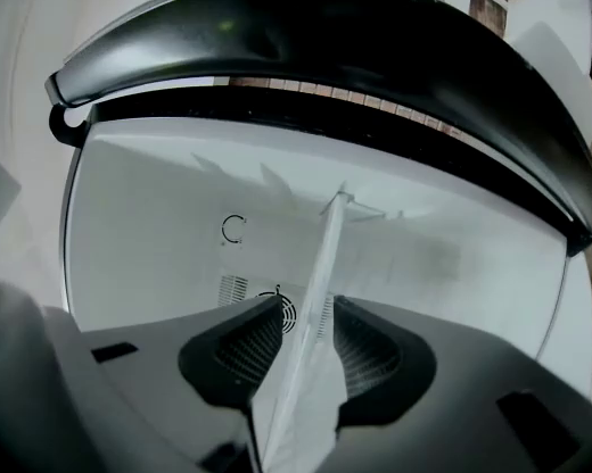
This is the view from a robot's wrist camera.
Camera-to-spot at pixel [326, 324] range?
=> The camera sees the spot at pixel [326, 324] at a depth of 27.5 centimeters.
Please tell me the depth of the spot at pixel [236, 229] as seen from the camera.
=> The distance from the camera to the spot at pixel [236, 229] is 27.1 centimeters.
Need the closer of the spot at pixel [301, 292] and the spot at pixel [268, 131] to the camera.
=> Of the spot at pixel [301, 292] and the spot at pixel [268, 131], the lower depth value goes to the spot at pixel [268, 131].
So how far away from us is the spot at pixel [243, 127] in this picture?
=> Along the camera's viewing axis, the spot at pixel [243, 127] is 5.8 centimeters out.
